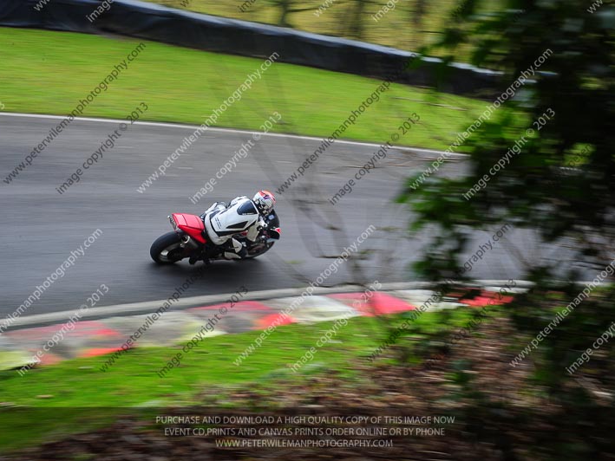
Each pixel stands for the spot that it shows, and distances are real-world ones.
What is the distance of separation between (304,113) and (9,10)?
9845 mm

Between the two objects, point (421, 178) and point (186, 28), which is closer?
point (421, 178)

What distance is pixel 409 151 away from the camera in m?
4.78

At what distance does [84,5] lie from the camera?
20.6 meters

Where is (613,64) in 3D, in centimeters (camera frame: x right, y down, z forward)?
(158, -86, 349)

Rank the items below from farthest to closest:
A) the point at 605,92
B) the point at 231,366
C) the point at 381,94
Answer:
the point at 381,94
the point at 231,366
the point at 605,92

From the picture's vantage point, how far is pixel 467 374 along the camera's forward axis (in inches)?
156

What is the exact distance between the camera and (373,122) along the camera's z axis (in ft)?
58.3

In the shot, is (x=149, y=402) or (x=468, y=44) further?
(x=149, y=402)

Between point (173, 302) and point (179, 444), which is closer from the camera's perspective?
point (179, 444)

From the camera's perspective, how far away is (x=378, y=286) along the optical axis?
9230 mm

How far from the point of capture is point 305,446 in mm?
4691

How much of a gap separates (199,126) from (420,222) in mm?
12896

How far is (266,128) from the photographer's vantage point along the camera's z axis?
1659 centimetres

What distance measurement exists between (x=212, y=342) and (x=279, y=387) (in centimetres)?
187

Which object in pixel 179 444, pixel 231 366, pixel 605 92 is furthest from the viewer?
pixel 231 366

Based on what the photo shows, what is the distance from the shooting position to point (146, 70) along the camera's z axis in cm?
1955

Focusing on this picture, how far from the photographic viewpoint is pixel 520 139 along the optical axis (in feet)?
12.5

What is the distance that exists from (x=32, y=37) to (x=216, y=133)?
8.15 meters

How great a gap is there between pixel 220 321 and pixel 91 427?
3.34m

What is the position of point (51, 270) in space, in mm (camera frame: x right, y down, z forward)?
(-3474, 548, 9161)

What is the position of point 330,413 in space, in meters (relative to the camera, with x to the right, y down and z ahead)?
(0.17, 1.41, 5.18)

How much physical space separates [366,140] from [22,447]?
13.3 m
